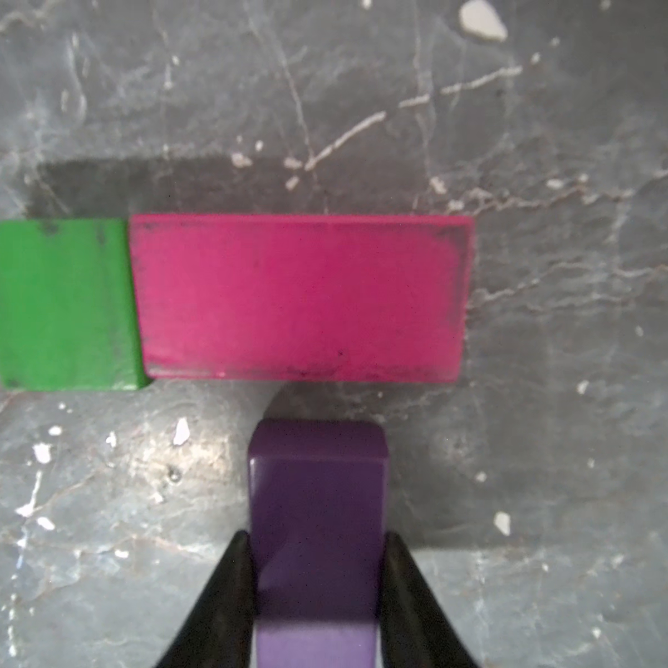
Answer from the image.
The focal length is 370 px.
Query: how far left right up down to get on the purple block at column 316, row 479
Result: 0.1 inches to the left / 1.1 inches up
